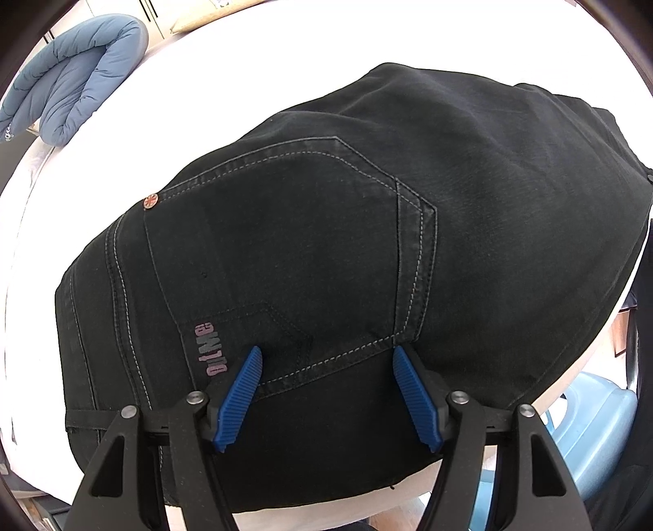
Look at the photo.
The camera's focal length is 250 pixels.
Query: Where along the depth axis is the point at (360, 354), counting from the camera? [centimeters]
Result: From the viewpoint of this photo, the point at (360, 354) is 12 centimeters away.
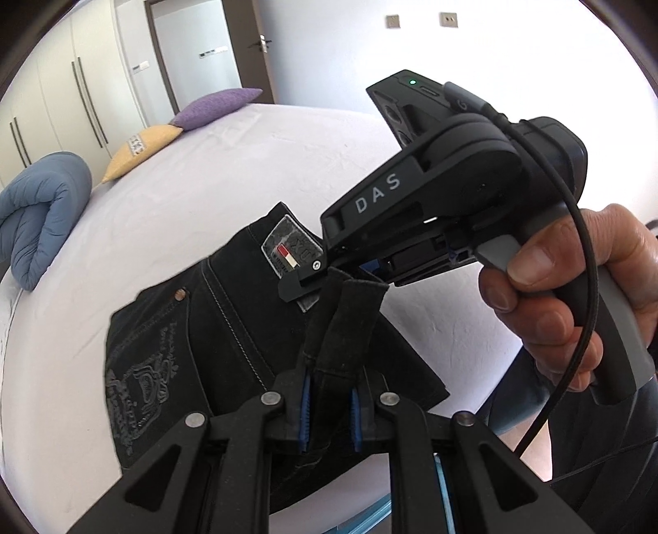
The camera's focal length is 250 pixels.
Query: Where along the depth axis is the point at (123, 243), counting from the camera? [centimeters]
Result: From the viewpoint of this photo, the point at (123, 243) is 37 centimeters away.
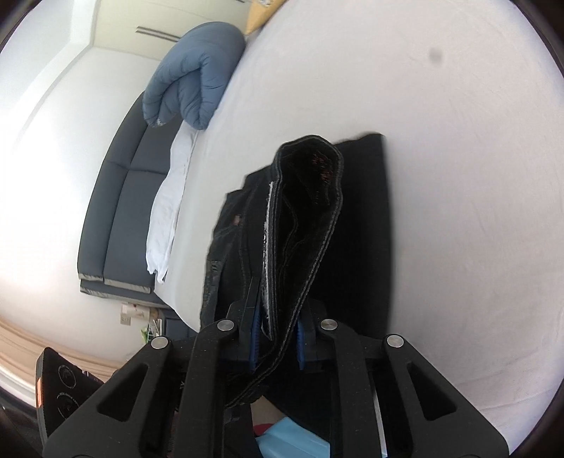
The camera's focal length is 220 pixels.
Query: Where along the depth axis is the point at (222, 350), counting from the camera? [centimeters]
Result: From the viewpoint of this photo, the point at (222, 350) is 7 centimeters away.
